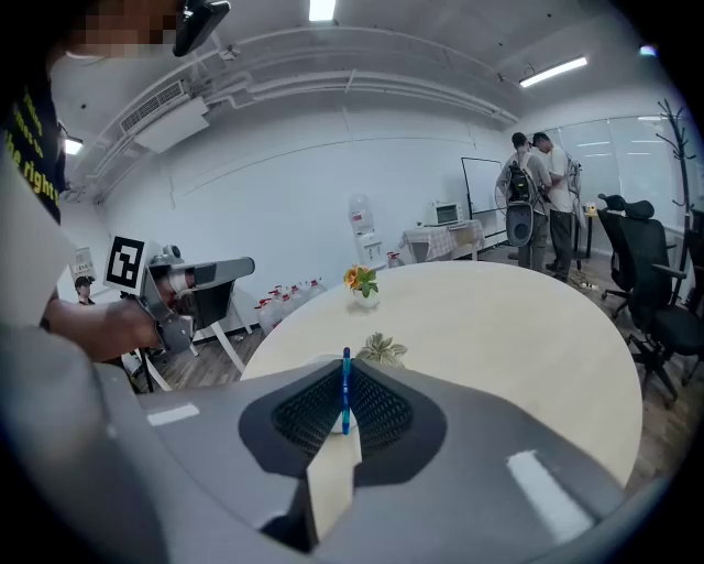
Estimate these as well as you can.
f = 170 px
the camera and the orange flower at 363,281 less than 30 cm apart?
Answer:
no
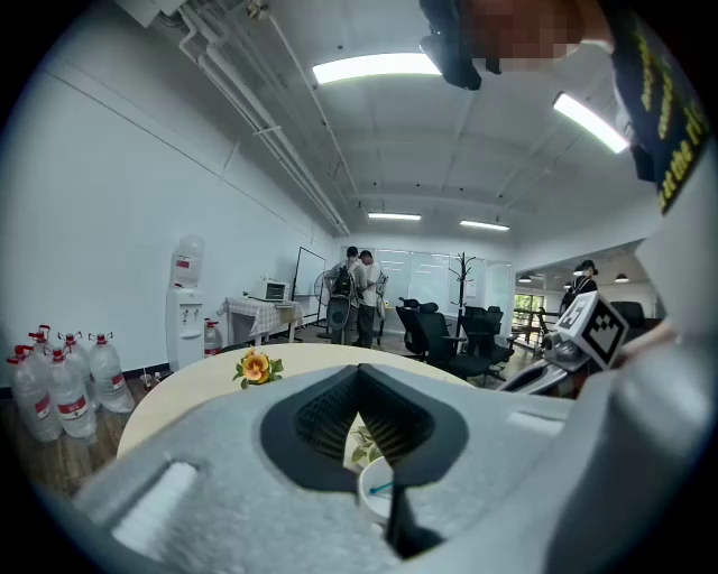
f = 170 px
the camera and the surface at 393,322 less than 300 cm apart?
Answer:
no
